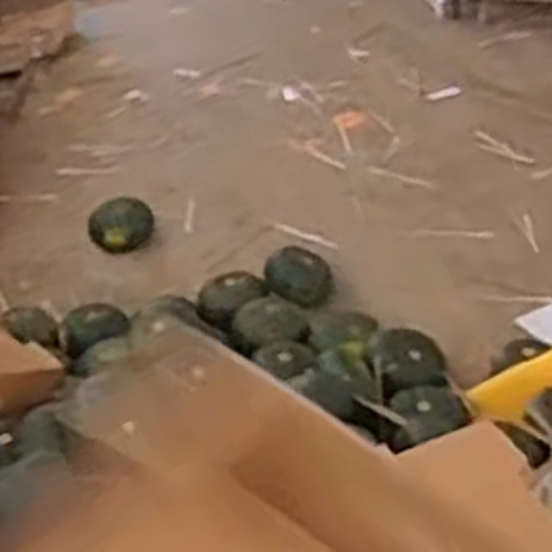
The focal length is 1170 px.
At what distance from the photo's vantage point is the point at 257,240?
5.517ft

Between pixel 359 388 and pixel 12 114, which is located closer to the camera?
pixel 359 388

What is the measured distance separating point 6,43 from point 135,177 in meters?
0.622

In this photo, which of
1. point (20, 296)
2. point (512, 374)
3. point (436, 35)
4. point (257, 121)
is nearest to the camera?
point (512, 374)

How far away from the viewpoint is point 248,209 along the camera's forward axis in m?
1.783

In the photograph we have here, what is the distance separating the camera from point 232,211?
5.814 ft

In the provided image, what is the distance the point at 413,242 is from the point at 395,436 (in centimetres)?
49.3

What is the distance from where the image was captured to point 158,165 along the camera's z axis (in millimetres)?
1953

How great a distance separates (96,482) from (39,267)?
594 mm

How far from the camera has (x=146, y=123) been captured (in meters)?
2.097

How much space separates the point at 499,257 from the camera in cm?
159.5

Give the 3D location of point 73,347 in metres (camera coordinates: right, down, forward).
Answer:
(-0.254, 0.090, 1.496)

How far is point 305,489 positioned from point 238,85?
5.707 ft

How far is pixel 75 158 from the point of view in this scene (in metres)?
2.046

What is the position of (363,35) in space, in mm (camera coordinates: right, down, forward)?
(174, -480, 2314)

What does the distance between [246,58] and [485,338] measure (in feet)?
3.526

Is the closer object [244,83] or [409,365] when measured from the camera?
[409,365]

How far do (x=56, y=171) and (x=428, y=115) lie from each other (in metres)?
0.642

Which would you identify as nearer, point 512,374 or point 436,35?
point 512,374

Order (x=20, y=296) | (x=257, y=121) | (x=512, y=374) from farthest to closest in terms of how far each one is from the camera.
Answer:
(x=257, y=121)
(x=20, y=296)
(x=512, y=374)

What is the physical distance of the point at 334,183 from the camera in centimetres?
180.9

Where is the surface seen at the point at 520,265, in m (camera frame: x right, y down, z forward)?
(0.333, -0.014, 1.578)

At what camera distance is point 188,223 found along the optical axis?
1762mm
